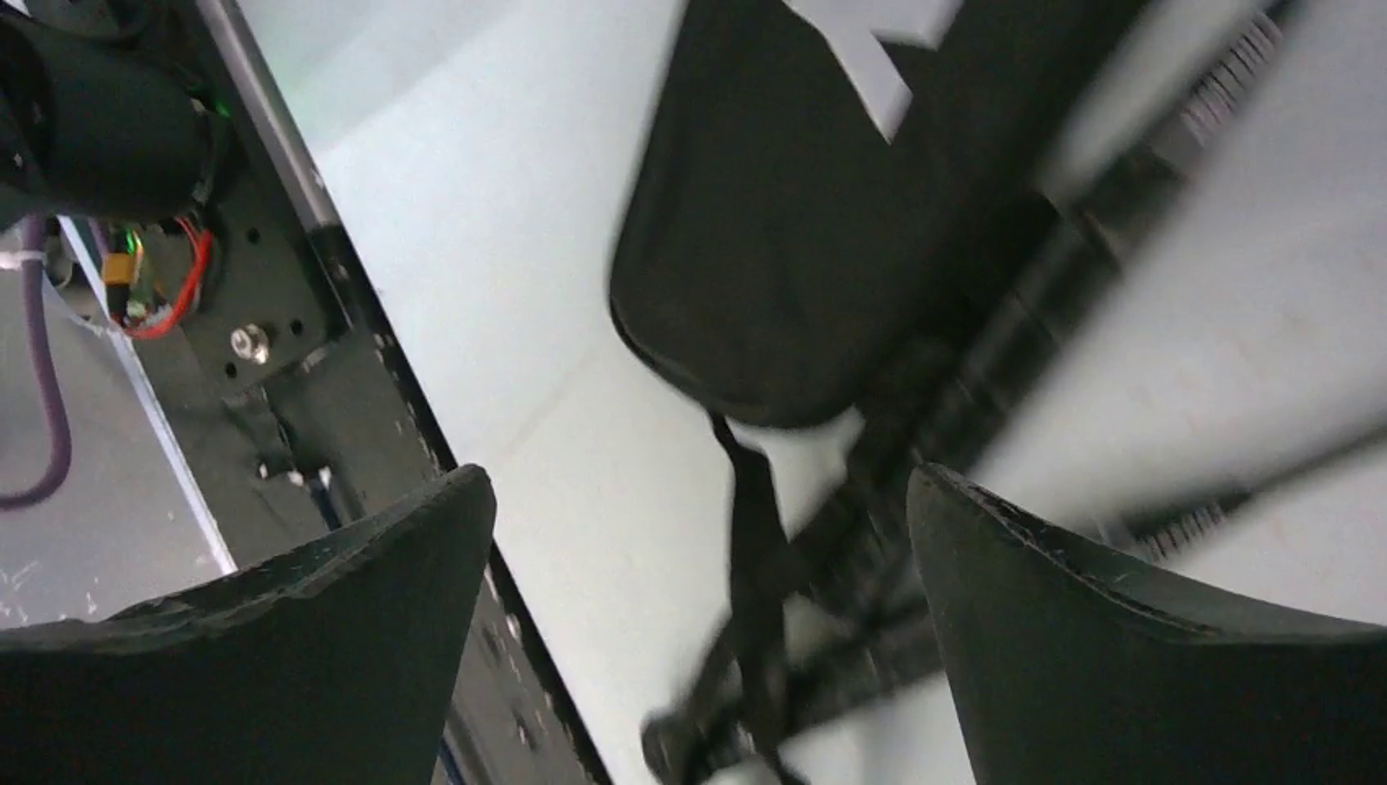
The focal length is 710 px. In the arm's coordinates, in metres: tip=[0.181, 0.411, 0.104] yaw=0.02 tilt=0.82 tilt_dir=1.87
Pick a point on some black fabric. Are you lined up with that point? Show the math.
Black fabric: at (797, 233)
Spot straight below the gripper: (770, 425)
Gap right in the picture ~ 0.008 m
Gap up in the picture ~ 0.060 m
Picture right, in the arm's axes = (cos(yaw), sin(yaw)) = (cos(0.02), sin(0.02)) = (1.000, 0.020)
Picture up, in the arm's axes = (-sin(yaw), cos(yaw)) = (-0.020, 1.000)
Move = gap right * picture right + gap up * picture up = 0.008 * (1.000, 0.020) + 0.060 * (-0.020, 1.000) = (0.007, 0.060) m
Target = tip + move = (0.181, 0.411) + (0.007, 0.060) = (0.188, 0.471) m
Length of the move = sqrt(0.007**2 + 0.060**2) = 0.060 m
Lined up (within 0.02 m)? 0.060 >= 0.02, so no
